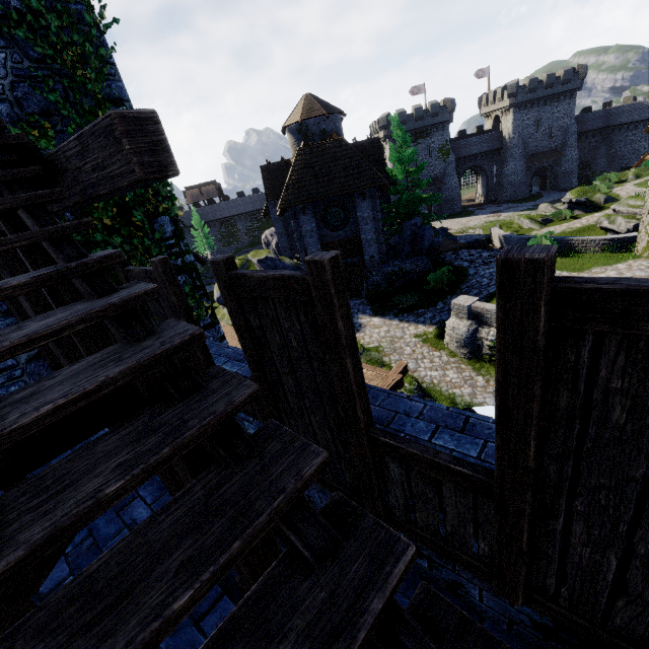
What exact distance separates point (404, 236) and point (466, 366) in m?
10.5

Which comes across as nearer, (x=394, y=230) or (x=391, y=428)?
(x=391, y=428)

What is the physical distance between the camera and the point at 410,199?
23.4 meters

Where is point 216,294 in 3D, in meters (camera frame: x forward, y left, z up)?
(28.19, 9.38, 2.60)

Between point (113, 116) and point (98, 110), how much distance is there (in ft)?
22.1

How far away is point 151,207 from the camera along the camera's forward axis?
24.7ft

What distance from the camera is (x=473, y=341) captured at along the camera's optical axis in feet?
54.0

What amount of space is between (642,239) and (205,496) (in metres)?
23.3

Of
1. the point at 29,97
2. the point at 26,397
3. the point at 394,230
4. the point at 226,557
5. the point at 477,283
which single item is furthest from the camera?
the point at 394,230

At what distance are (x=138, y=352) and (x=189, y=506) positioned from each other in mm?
651

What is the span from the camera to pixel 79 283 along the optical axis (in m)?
1.71

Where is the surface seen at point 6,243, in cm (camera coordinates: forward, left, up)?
(168, 164, 42)

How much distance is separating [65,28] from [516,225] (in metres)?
36.1

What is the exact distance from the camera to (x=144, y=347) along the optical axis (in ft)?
4.55

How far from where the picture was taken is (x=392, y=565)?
975 millimetres

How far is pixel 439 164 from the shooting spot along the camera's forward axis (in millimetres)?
54469

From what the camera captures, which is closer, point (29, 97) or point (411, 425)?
point (411, 425)

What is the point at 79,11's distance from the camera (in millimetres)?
6230

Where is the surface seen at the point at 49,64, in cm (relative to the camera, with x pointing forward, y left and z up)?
(605, 513, 485)

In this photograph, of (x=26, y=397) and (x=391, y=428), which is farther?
(x=391, y=428)

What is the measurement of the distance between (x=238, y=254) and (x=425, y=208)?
37.8 meters

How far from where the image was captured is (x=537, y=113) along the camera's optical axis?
2031 inches

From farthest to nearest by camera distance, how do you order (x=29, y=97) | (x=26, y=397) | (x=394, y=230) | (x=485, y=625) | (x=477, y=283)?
(x=394, y=230), (x=477, y=283), (x=29, y=97), (x=485, y=625), (x=26, y=397)
